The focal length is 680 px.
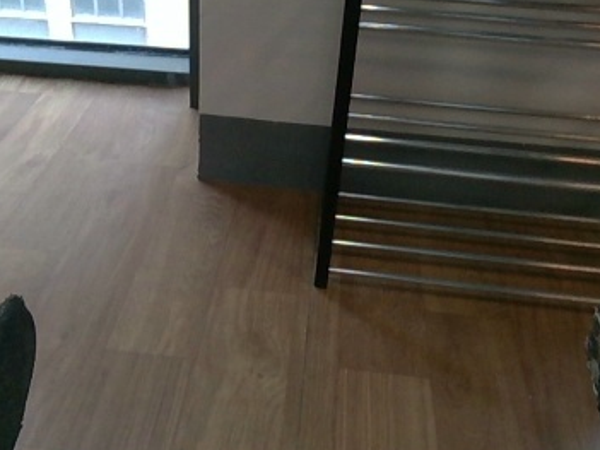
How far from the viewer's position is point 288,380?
2.421 feet

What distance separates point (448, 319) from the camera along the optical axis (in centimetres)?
82.5

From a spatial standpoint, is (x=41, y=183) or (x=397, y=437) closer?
(x=397, y=437)

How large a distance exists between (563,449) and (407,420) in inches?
5.87

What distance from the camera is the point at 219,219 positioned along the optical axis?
0.962 metres

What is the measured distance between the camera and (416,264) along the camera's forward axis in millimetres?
898

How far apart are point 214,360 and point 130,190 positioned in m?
0.361

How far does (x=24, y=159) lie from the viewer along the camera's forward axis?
1068 mm

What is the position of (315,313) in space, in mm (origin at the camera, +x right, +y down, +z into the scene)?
(17, 104, 818)

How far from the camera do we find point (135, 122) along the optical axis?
46.84 inches

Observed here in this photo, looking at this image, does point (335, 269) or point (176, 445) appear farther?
point (335, 269)

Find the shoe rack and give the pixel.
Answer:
(534, 178)

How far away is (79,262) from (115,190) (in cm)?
17.1

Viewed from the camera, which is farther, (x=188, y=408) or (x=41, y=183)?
(x=41, y=183)

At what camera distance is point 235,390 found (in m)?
0.723

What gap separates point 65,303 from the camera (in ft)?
2.650

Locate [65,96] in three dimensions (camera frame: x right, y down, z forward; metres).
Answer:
(-0.448, -0.245, 1.260)

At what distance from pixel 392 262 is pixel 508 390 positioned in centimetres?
21.9
